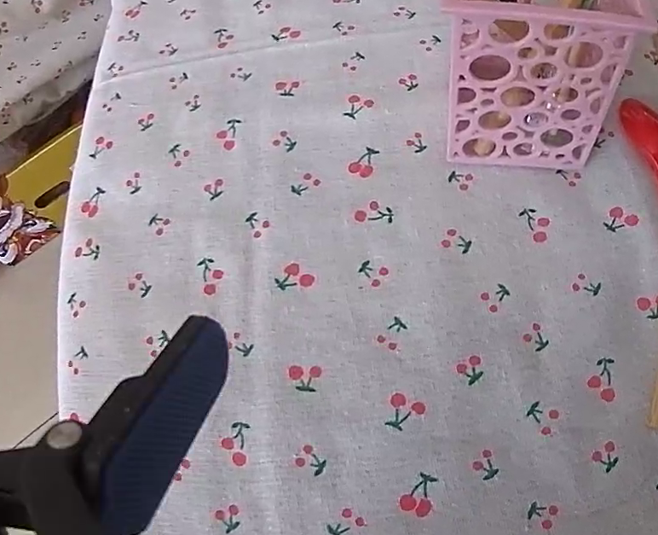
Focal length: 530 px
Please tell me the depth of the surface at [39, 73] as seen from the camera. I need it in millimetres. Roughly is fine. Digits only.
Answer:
489
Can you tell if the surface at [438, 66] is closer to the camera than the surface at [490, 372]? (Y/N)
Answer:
N
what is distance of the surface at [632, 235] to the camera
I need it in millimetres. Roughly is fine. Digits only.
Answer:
209
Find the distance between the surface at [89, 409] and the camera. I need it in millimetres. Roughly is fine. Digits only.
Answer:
221
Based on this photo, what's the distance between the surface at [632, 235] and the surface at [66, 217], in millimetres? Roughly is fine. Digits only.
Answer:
294
